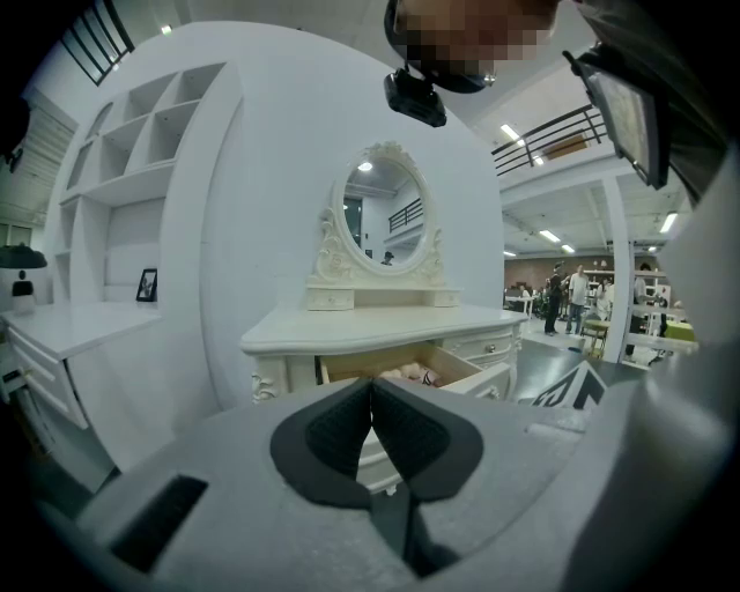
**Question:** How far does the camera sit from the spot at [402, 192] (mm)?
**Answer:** 826mm.

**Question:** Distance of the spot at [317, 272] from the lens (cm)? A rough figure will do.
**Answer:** 69cm.

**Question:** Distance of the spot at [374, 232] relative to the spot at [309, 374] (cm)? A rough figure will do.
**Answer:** 66cm.

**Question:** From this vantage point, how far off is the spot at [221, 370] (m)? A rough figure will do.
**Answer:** 0.59m.

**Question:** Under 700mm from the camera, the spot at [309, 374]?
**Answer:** Yes.

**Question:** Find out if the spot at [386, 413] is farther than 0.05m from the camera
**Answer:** Yes.

